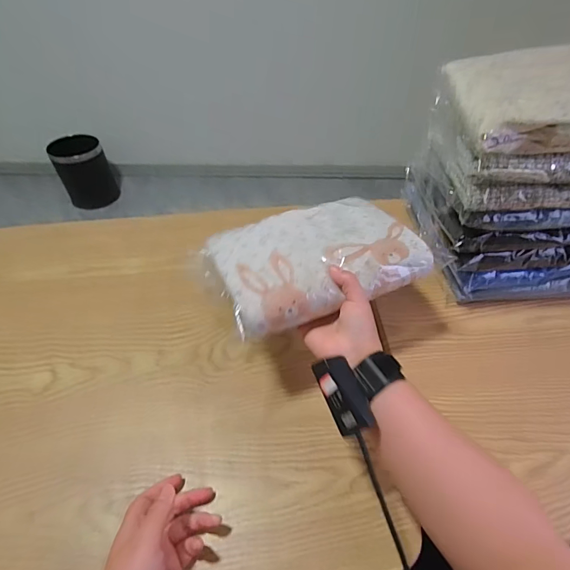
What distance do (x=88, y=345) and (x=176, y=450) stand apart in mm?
205

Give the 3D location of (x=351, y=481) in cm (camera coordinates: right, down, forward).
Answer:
(7.4, 21.4, 39.7)

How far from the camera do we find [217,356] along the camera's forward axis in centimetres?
51.8

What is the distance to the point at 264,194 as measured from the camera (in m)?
2.17

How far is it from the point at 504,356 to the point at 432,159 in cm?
30.7

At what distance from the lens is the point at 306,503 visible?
1.266ft

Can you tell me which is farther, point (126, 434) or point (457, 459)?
point (126, 434)

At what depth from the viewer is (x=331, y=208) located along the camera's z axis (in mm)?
551

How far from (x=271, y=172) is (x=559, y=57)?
5.895 ft

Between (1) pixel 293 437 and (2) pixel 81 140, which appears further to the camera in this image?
(2) pixel 81 140

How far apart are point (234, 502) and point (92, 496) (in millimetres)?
147

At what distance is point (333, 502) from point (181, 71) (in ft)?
7.59

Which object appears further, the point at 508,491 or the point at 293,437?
the point at 293,437

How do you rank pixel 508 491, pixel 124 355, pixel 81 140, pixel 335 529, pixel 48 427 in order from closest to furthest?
pixel 508 491 < pixel 335 529 < pixel 48 427 < pixel 124 355 < pixel 81 140

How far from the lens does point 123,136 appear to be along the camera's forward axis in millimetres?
2267

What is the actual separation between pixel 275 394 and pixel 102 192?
2.03 meters

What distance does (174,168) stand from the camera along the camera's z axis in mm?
2109

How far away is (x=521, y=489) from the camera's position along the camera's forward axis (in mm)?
276

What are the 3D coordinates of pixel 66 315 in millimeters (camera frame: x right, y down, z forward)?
(-303, 46, 574)

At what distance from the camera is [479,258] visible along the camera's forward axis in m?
0.49

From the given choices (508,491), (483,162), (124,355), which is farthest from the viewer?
(124,355)

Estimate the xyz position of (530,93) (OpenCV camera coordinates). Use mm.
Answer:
(262, -201, 402)

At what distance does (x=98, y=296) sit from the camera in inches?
23.46
